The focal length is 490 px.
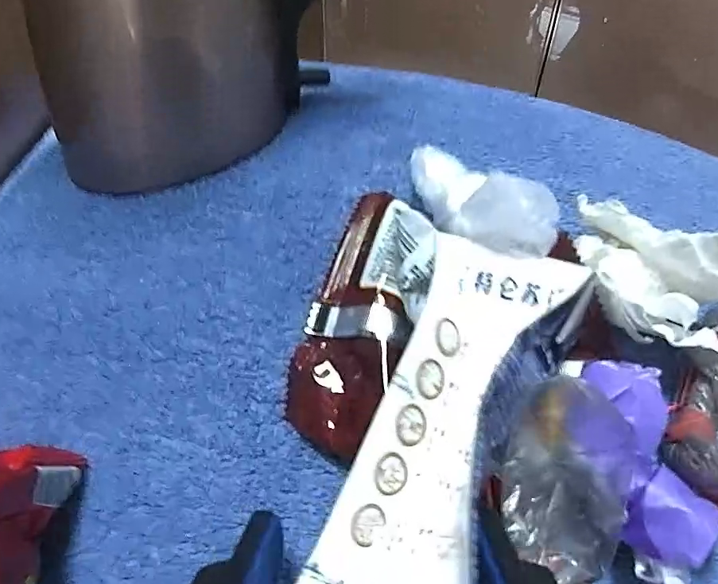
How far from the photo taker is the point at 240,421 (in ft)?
0.520

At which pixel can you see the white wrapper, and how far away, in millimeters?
[422, 448], 111 millimeters

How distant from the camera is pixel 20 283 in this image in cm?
20.4

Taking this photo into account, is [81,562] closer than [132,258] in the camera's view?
Yes

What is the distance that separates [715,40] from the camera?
26.27 inches

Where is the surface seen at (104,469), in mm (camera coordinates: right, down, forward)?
(-89, 57, 145)

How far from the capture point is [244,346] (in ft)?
0.586

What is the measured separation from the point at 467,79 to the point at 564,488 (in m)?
0.970

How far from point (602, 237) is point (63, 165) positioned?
12.15 inches

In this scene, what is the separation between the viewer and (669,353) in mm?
157

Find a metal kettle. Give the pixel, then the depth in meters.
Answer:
(160,17), 0.187 meters

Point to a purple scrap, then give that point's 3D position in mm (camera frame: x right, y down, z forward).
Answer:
[661,488], at (85, 50, 109)

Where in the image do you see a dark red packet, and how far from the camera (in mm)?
(343, 344), 151 mm

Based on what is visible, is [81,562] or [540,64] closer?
[81,562]

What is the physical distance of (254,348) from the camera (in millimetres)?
178

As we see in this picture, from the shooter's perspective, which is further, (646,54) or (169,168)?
(646,54)

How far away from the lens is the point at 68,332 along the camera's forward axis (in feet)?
0.603

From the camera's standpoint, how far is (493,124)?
11.53 inches

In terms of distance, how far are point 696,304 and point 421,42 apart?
0.893m

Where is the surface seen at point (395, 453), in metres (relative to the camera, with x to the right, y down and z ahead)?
(0.009, 0.038, 0.112)

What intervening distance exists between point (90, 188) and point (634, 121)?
39.46 inches
